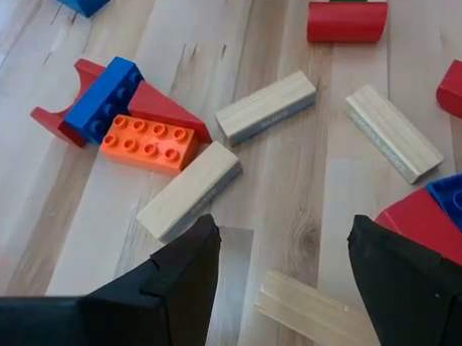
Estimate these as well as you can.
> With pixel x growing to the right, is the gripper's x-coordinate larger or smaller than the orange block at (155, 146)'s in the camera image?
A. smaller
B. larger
B.
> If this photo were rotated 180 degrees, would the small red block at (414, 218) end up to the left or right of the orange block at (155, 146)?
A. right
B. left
B.
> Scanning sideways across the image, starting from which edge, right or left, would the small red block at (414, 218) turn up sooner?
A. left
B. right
B.
